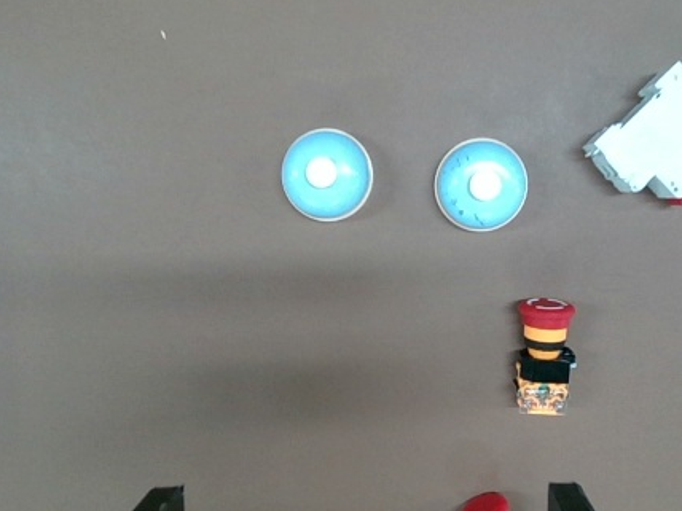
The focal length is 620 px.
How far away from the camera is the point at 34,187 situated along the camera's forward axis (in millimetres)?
476

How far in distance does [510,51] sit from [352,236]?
16.8 cm

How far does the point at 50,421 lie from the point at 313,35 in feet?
1.15

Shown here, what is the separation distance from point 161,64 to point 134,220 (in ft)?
0.37

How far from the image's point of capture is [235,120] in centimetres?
45.0

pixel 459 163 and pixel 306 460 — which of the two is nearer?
pixel 459 163

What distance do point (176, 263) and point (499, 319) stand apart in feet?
0.79

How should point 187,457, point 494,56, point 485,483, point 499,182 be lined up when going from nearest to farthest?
1. point 499,182
2. point 494,56
3. point 485,483
4. point 187,457

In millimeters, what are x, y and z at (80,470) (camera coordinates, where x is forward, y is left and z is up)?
(495, 200, -167)

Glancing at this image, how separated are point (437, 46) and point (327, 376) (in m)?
0.25

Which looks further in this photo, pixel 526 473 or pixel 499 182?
pixel 526 473

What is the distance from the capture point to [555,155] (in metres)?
0.42

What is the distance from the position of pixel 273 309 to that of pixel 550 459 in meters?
0.23

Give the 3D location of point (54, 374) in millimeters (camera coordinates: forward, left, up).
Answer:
(489, 216, -91)

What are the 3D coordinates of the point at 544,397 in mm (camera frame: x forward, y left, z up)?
(408, -139, -97)

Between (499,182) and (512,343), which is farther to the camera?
(512,343)

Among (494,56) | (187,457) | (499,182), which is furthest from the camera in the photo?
(187,457)

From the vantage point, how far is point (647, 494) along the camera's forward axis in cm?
43.0

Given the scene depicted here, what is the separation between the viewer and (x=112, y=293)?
47.6 centimetres

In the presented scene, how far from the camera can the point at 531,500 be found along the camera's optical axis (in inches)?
17.47

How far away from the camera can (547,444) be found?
438mm

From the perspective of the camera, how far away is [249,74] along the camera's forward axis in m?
0.45

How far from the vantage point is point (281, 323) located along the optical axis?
460 millimetres
